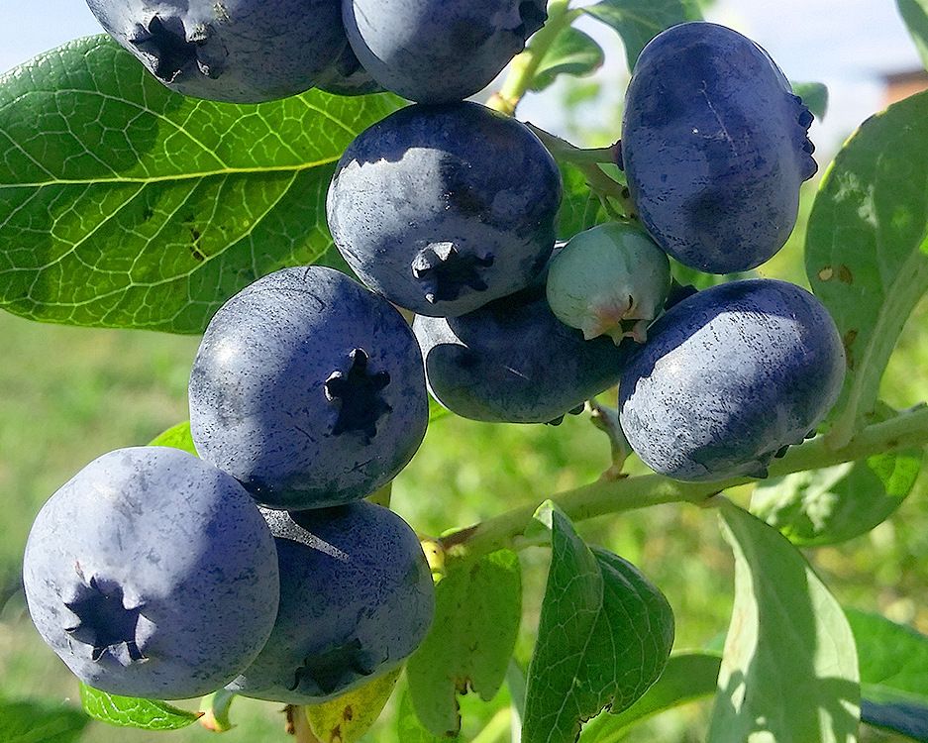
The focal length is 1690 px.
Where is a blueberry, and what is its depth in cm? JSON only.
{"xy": [152, 574], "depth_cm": 10.2}
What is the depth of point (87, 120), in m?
0.124
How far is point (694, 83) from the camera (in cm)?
10.9
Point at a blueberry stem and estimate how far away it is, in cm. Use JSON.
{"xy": [614, 435], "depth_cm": 13.8}
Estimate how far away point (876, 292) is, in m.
0.140
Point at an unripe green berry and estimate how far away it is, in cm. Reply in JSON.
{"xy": [609, 282], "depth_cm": 10.9}
